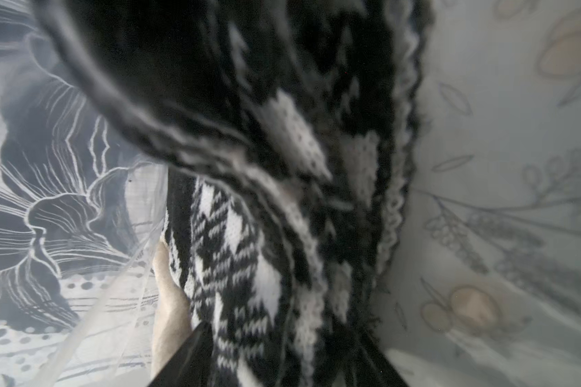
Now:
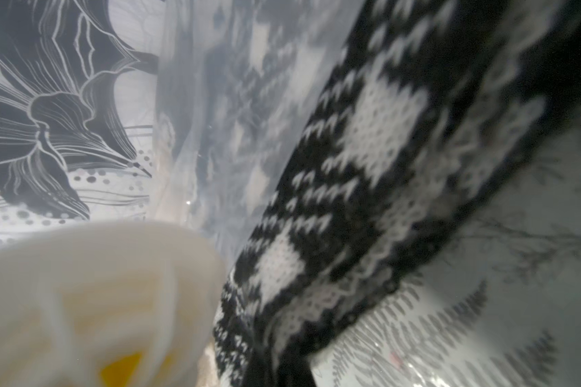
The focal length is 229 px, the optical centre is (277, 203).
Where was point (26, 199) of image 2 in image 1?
[6, 315]
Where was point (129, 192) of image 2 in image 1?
[130, 295]
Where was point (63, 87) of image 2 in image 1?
[70, 188]
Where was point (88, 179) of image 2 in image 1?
[83, 285]
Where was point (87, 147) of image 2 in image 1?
[87, 250]
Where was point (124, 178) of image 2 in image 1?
[126, 280]
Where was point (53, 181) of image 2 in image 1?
[42, 291]
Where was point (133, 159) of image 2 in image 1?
[138, 258]
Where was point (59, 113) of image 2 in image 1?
[60, 216]
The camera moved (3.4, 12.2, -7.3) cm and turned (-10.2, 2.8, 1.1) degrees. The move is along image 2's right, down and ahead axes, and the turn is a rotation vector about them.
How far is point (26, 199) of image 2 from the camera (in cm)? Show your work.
In image 1: (6, 315)
Lens distortion: small, but non-square pixels can throw off triangulation
Depth ~ 45.4 cm
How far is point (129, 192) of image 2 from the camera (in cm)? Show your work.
In image 1: (130, 295)
Lens distortion: small, but non-square pixels can throw off triangulation
Depth ~ 55.0 cm
